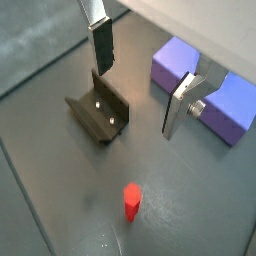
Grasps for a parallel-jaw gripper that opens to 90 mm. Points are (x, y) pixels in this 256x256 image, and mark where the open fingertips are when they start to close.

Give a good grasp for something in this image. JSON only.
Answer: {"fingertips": [[117, 199], [146, 206]]}

